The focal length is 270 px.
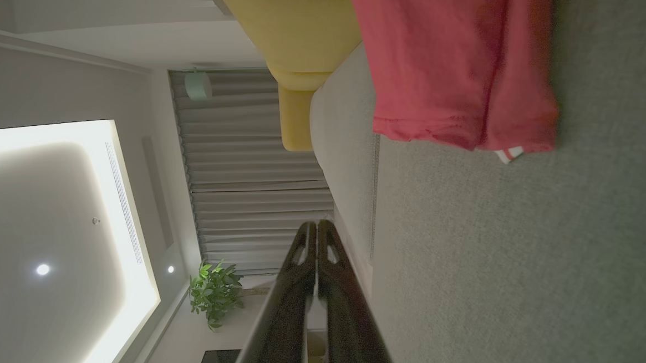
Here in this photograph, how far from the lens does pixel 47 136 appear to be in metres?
1.912

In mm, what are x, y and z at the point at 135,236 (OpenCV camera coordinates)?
(-2001, 586, 2778)

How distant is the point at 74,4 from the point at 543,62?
230.3 cm

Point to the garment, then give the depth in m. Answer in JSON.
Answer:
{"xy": [452, 70], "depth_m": 0.150}

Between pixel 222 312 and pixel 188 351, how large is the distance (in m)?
0.629

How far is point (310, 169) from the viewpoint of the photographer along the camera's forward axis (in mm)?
3909

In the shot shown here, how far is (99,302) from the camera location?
7.258ft

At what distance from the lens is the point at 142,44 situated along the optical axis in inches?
82.27

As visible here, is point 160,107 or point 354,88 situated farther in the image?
point 160,107

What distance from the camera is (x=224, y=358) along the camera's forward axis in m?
2.648

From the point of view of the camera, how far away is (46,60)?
6.456 ft

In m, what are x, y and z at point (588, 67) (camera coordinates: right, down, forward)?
(0.105, -0.045, 0.111)

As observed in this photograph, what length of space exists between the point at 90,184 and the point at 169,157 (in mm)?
1372

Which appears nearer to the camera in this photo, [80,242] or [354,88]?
[354,88]

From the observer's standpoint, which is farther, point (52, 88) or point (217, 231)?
point (217, 231)

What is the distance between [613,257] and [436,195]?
120 mm

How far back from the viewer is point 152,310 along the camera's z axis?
115.89 inches

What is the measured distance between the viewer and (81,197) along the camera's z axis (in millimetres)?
2182
